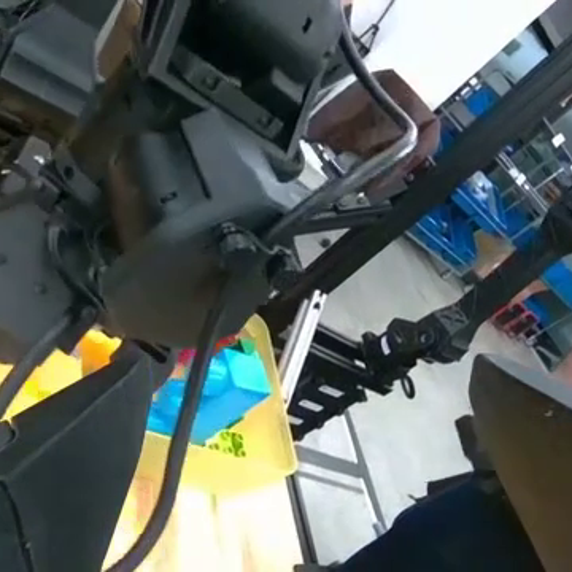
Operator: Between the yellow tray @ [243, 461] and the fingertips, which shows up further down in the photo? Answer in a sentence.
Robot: In the photo, the yellow tray @ [243, 461] appears further down.
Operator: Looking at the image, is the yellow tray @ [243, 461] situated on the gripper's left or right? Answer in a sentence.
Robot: Relative to the gripper, the yellow tray @ [243, 461] is on the left.
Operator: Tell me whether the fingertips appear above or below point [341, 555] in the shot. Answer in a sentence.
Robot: In the shot, the fingertips are above point [341, 555].
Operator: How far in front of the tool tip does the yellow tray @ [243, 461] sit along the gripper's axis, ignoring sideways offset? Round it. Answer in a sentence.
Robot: The remaining forward travel before the fingers are even with the yellow tray @ [243, 461] is 24 cm.
